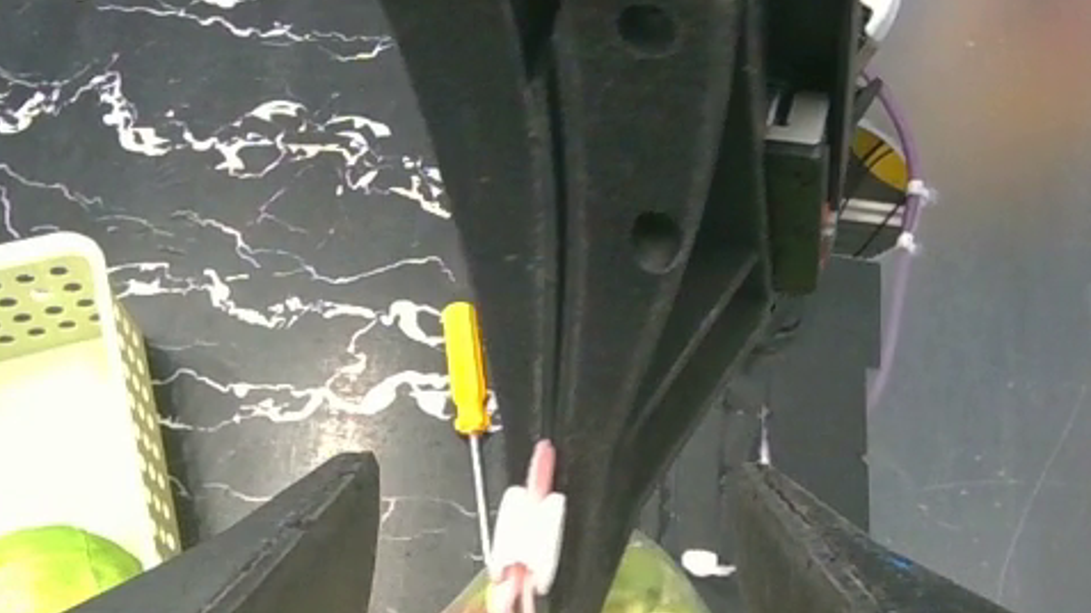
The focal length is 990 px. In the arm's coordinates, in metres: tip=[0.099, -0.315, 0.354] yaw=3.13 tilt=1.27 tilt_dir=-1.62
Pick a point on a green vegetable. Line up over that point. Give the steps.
Green vegetable: pixel (40, 570)
Where the gripper would land: (540, 504)
Error right in the image ≈ -0.172 m
Error up in the image ≈ 0.028 m, after correcting for the viewing angle (in raw pixels, the point is below the landing spot)
Image right, in the arm's axes = (cos(yaw), sin(yaw)) = (cos(3.13), sin(3.13)) = (-1.000, 0.012)
Image up, in the arm's axes = (-sin(yaw), cos(yaw)) = (-0.012, -1.000)
Move = error right × image right + error up × image up = -0.172 × (-1.000, 0.012) + 0.028 × (-0.012, -1.000) = (0.172, -0.030) m
Target = tip + move = (0.099, -0.315) + (0.172, -0.030) = (0.271, -0.345) m
Distance to move = √(0.172² + (-0.030)²) = 0.175 m
Lined up to begin with (within 0.02 m)? 0.175 ≥ 0.02, so no
